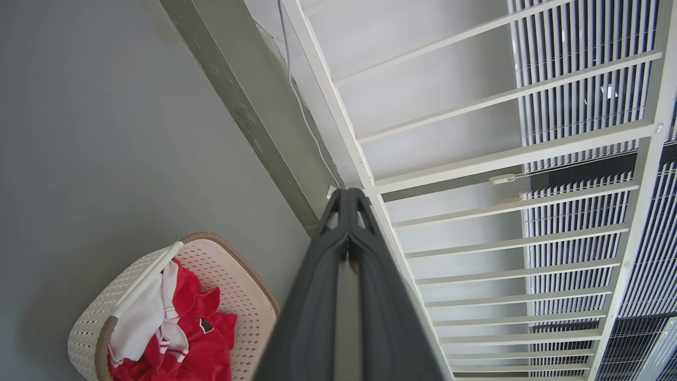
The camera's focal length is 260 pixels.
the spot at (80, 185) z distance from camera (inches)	14.8
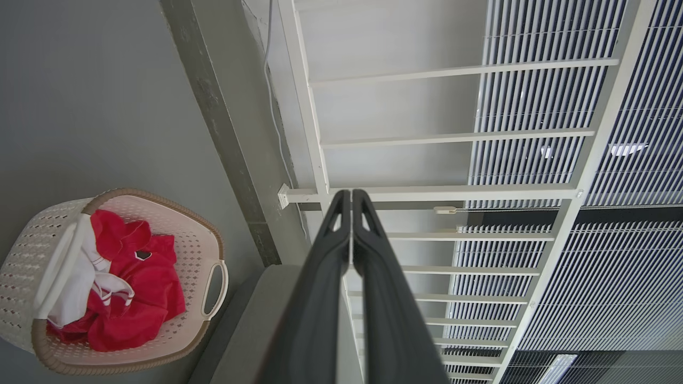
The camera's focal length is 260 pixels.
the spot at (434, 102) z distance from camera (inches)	37.8
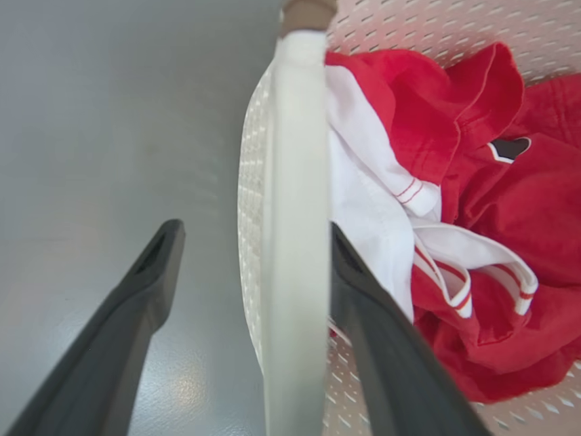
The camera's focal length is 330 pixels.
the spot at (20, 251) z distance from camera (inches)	6.9
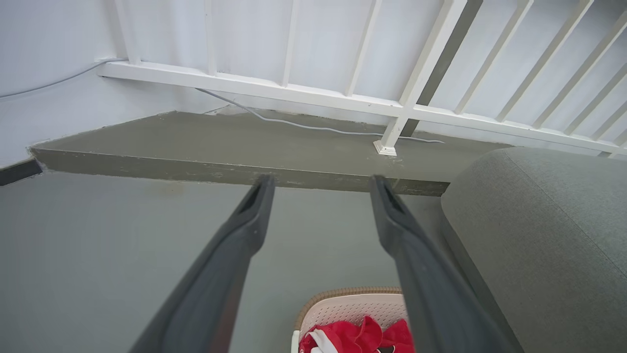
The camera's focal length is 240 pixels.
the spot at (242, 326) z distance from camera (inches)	17.9
